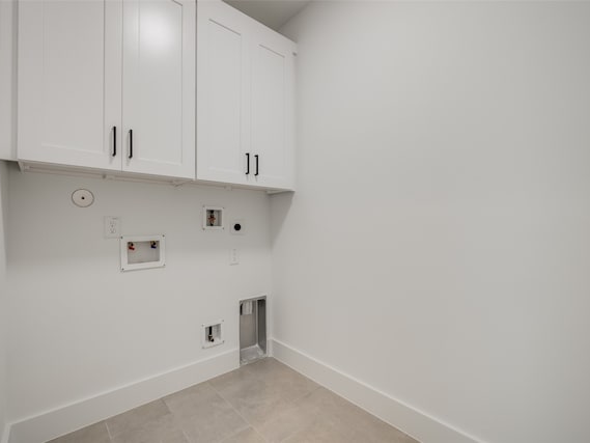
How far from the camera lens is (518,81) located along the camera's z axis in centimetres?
124

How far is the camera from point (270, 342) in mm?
2419

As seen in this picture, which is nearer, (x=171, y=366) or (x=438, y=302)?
(x=438, y=302)

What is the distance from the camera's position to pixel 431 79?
149 cm

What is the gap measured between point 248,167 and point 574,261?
1680mm

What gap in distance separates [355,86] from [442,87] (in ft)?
1.81

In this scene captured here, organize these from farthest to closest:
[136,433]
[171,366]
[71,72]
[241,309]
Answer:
[241,309], [171,366], [136,433], [71,72]

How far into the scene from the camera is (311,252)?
6.93 feet

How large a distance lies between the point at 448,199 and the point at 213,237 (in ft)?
5.08

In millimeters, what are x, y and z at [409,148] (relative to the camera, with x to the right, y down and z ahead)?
(628, -403, 1583)

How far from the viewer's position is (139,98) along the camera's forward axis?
4.72 feet

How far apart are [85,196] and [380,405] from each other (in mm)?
2101

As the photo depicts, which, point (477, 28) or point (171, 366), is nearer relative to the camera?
point (477, 28)

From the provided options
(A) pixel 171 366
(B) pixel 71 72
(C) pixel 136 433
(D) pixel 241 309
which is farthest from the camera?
(D) pixel 241 309

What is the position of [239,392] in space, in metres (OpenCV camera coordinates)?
(-0.38, 1.16, 1.86)

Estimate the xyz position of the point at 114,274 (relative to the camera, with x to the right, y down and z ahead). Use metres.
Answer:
(-1.09, 0.32, 1.63)

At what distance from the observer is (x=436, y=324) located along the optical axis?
1484 millimetres

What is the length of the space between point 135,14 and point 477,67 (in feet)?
5.65

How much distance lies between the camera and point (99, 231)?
5.20ft

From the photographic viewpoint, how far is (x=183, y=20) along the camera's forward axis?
158 cm

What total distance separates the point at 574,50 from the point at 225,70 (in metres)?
1.69

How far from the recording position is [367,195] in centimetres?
177

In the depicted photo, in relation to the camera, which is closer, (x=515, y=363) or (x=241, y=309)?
(x=515, y=363)
